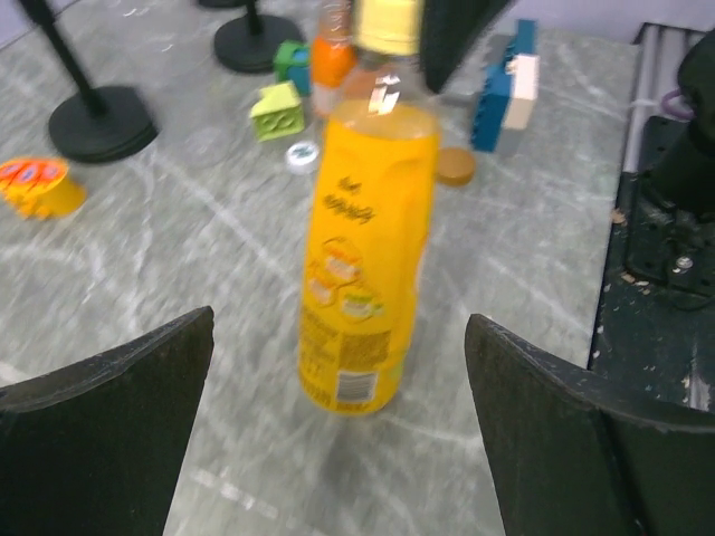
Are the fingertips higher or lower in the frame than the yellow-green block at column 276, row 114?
The fingertips are lower in the frame.

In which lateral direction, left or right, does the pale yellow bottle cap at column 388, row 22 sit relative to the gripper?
Right!

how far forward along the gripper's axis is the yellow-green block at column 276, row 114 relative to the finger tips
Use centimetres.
29.6cm.

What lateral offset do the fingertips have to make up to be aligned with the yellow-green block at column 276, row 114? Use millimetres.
It's 74mm left.

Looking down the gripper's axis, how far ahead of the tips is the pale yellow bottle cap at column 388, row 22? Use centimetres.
Around 7.7cm forward.

